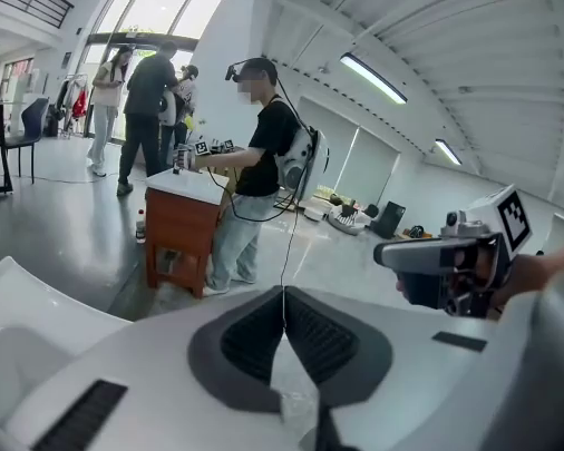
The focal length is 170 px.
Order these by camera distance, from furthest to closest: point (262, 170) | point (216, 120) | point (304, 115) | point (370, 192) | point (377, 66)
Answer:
1. point (370, 192)
2. point (304, 115)
3. point (216, 120)
4. point (377, 66)
5. point (262, 170)

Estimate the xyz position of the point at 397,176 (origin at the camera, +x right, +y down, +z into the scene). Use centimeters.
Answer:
(354.9, -141.8, 441.1)

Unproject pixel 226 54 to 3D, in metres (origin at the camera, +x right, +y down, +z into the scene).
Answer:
(-1.067, -3.231, 2.136)

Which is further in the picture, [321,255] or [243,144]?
[243,144]

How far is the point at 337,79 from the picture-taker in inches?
96.28

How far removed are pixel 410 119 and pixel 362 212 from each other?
2.796 m

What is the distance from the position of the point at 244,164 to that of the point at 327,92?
142.50 inches

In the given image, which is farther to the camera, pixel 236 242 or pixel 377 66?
pixel 377 66

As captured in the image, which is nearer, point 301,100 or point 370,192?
point 301,100

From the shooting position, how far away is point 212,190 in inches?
35.91

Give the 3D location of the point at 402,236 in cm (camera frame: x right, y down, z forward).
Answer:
(345.4, 39.9, 425.2)

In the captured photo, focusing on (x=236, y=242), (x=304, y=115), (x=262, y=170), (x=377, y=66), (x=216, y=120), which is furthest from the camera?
(x=304, y=115)

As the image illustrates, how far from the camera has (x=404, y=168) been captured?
14.210 feet

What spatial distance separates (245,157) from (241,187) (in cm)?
20.5

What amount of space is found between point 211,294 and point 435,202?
18.976ft

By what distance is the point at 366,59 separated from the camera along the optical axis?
4.985ft

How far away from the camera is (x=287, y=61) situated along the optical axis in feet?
7.639

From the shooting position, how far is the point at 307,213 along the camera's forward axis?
385.8 cm

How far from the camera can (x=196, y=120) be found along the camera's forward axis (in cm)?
254.8

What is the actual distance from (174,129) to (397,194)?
234.25 inches

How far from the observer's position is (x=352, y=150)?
3.892 m

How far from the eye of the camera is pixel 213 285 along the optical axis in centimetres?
114.9

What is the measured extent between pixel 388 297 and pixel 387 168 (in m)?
3.932
